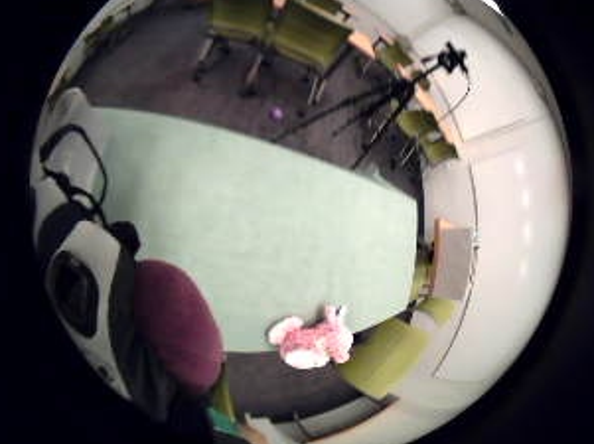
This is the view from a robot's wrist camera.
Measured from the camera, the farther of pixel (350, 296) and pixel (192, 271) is pixel (350, 296).
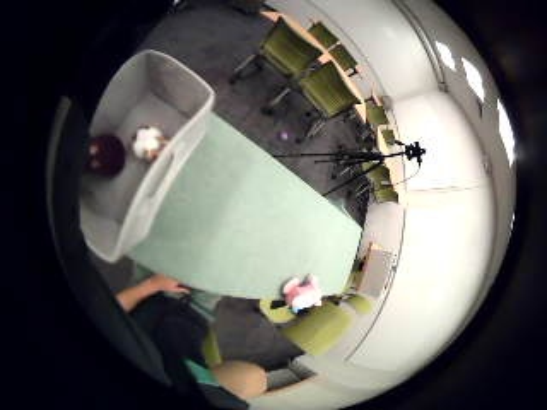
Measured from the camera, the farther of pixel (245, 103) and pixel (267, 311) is pixel (245, 103).
